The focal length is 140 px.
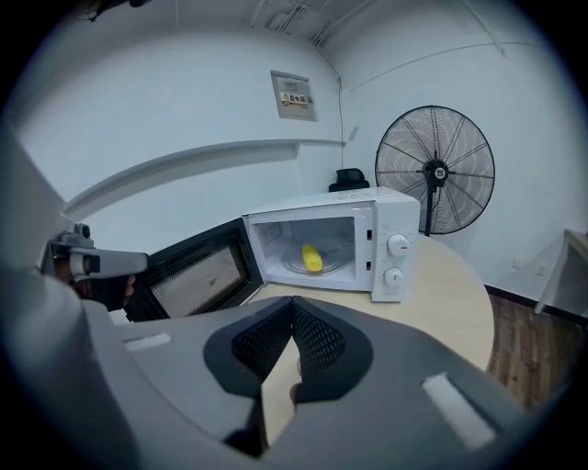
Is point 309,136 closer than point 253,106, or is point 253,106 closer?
point 253,106

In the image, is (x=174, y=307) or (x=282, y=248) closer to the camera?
(x=174, y=307)

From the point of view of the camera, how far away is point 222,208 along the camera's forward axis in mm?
1074

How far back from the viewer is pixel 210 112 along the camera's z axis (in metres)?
0.742

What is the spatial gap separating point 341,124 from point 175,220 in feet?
6.384

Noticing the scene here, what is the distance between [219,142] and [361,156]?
1430mm

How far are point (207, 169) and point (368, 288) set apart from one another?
126.5cm

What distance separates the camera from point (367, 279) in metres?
0.313

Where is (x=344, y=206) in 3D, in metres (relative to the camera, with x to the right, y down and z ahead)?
(0.107, -0.054, 0.280)

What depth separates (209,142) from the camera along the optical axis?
802mm

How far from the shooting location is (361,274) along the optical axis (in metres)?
0.317

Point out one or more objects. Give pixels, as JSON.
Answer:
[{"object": "standing fan", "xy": [435, 171]}]

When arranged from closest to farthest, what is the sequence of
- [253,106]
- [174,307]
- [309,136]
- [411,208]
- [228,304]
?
[411,208], [174,307], [228,304], [253,106], [309,136]

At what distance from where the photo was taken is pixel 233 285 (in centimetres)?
37.4

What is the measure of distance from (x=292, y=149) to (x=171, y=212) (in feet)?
4.058

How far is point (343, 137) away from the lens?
1.401 metres

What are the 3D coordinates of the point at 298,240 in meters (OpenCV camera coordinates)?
(0.019, 0.039, 0.657)

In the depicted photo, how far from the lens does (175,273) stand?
0.797ft
